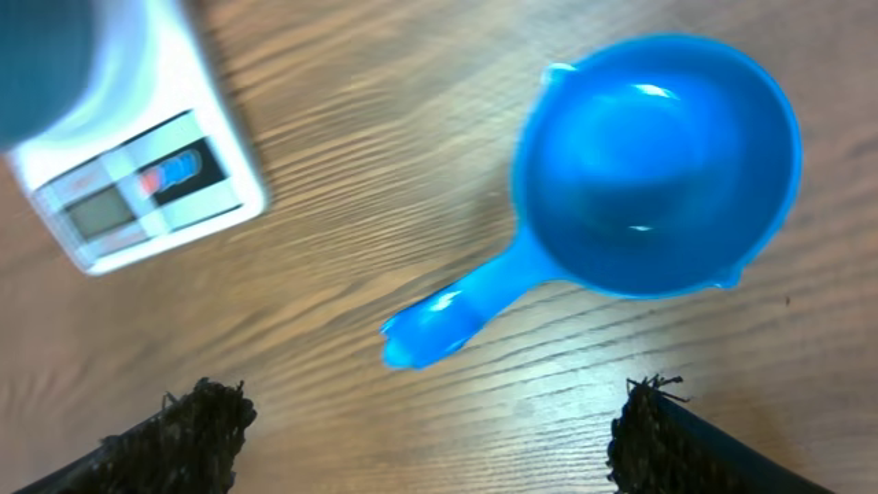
Operator check: the white scale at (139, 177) left or right of TCP? -> left
Operator check: the blue scoop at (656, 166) left or right of TCP? -> right
Operator check: the display at (99, 213) left or right of TCP? -> left
